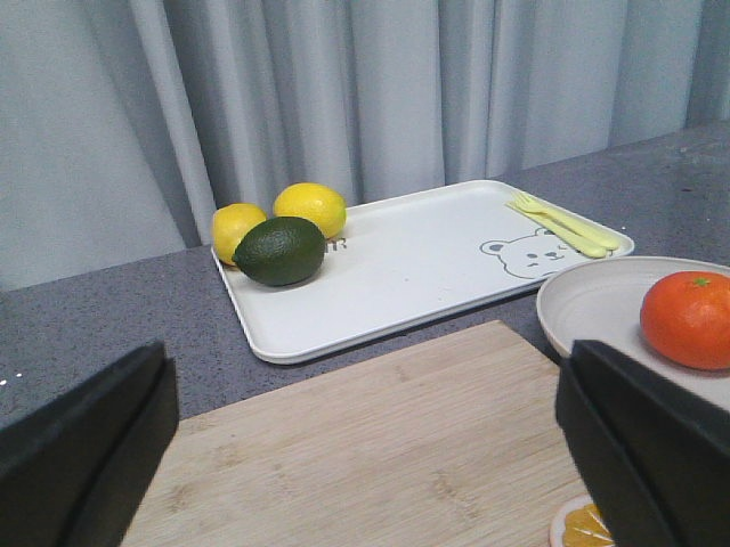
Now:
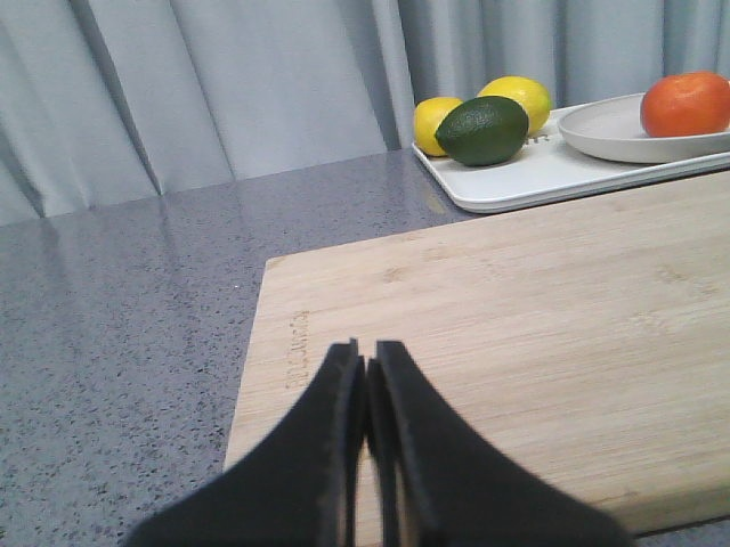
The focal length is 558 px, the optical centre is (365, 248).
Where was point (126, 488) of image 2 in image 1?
out of view
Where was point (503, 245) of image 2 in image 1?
[296, 439]
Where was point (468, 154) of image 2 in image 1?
[267, 277]
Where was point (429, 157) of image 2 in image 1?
[230, 269]
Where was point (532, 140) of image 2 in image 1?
[331, 246]
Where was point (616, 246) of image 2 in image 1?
[399, 440]
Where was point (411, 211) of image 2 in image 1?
[207, 357]
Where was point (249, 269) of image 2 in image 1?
hidden
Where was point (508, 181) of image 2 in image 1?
[307, 314]
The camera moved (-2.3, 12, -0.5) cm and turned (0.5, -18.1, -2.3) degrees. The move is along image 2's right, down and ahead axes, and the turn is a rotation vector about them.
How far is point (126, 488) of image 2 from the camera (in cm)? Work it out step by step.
In image 1: out of view, so can't triangulate
Depth: about 22.3 cm
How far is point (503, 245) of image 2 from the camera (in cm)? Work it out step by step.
In image 1: (296, 439)
Lens distortion: small
Without the rotation = (296, 439) rotated by (-0.5, 18.1, 2.3) degrees = (466, 447)
Disparity in y = 447 - 245 = 202 px
Pixels from centre = 447 - 248 = 199 px
Depth = (focal length * move down - pixels from centre * move ahead) / disparity = (558 * 12 - 199 * (-0.5)) / 202 = (6696 - (-99.5)) / 202 = 6795.5 / 202 = 33.6 cm
